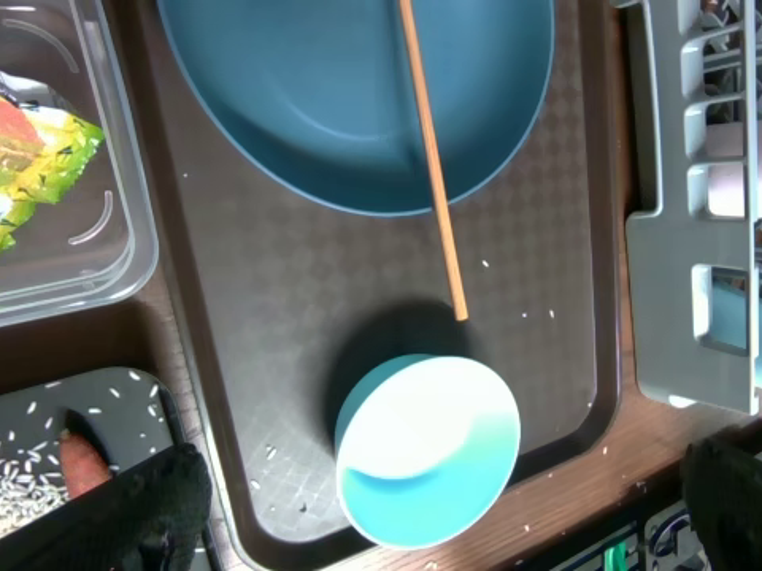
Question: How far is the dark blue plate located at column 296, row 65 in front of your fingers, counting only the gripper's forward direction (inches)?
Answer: 9.0 in

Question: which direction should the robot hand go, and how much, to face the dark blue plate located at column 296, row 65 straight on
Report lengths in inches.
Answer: left: 3.1 in, then up: 2.3 in

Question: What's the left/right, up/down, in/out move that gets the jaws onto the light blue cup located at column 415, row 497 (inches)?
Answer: left: 0.7 in, then down: 8.0 in, then forward: 6.8 in

